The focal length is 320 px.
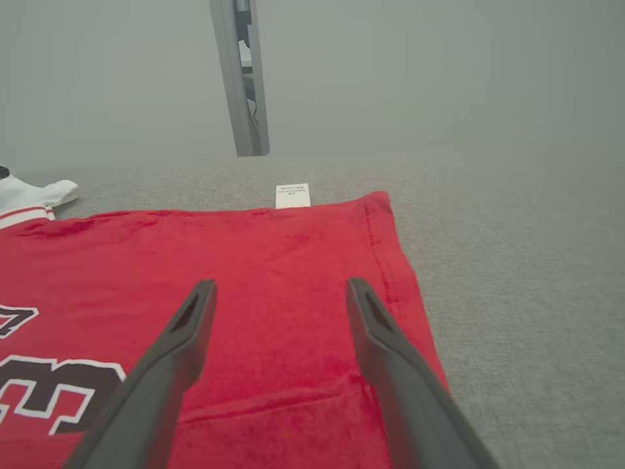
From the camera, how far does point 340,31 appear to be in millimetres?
551

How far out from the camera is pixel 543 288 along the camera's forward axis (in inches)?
7.31

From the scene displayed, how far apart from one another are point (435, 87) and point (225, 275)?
558mm

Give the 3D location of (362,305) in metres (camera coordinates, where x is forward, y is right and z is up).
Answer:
(0.092, 0.014, -0.020)

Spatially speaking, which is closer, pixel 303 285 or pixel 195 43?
pixel 303 285

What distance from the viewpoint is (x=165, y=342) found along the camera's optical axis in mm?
73

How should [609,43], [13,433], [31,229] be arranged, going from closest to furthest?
[13,433] → [31,229] → [609,43]

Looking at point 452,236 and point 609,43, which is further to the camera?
point 609,43

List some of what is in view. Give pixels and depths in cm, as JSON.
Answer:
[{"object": "grey post", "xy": [236, 78], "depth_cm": 59.2}]

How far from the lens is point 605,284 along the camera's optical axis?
0.620 feet

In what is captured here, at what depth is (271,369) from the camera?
5.31 inches

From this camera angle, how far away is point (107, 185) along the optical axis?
0.305 metres

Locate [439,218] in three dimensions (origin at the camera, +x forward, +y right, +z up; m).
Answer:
(0.240, 0.089, 0.011)

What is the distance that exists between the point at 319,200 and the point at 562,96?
569 millimetres

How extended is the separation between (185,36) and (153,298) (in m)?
0.547

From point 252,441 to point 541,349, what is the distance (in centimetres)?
13.6

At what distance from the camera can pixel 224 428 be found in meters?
0.113

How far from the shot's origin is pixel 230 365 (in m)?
0.137
